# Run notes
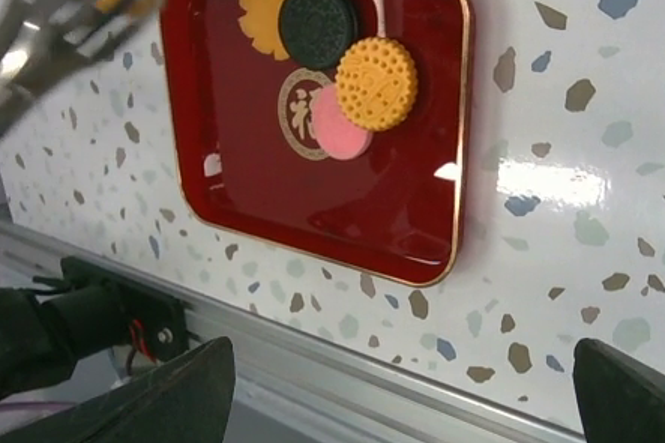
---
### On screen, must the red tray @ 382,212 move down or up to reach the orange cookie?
up

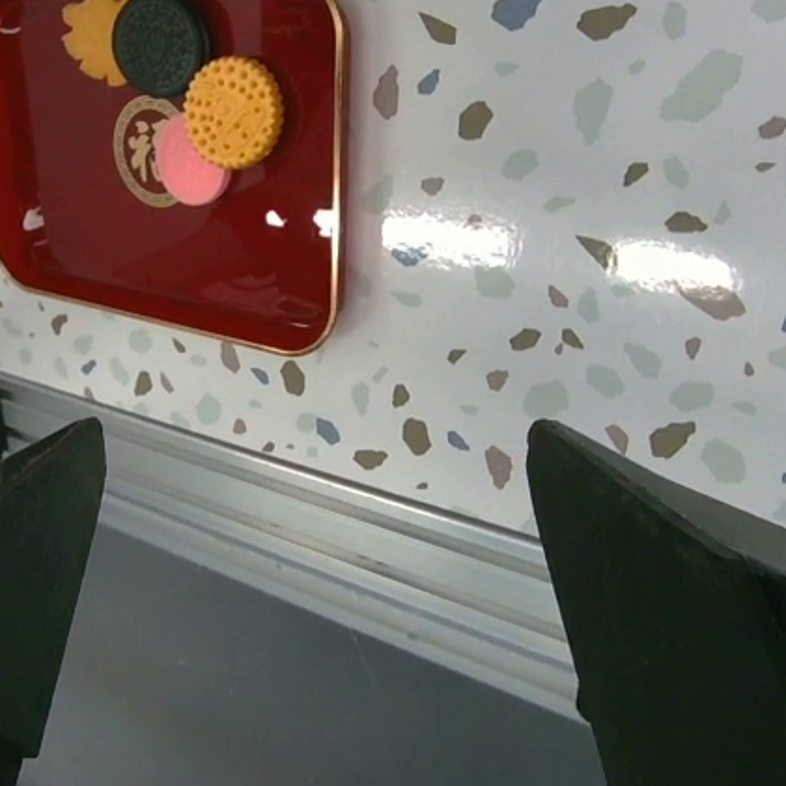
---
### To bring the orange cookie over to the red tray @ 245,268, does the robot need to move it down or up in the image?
down

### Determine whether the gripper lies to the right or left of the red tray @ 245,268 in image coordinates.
right

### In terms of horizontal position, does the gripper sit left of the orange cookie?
no

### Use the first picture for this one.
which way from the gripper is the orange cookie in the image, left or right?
left

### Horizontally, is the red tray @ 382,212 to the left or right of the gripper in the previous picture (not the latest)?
left

